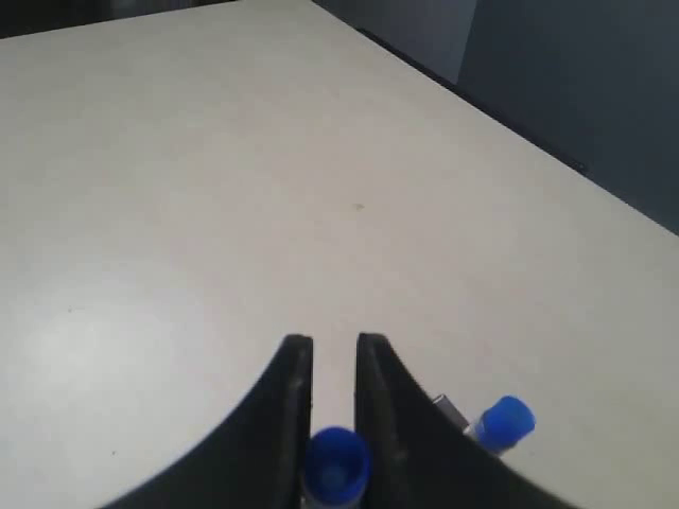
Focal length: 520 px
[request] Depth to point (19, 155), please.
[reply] 41.8 centimetres
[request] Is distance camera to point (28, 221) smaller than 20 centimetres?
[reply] Nope
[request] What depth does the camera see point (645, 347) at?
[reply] 32.9 centimetres
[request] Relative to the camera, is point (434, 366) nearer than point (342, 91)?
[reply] Yep
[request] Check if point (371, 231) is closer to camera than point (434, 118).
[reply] Yep
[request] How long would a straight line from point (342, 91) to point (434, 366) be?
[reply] 32.1 centimetres
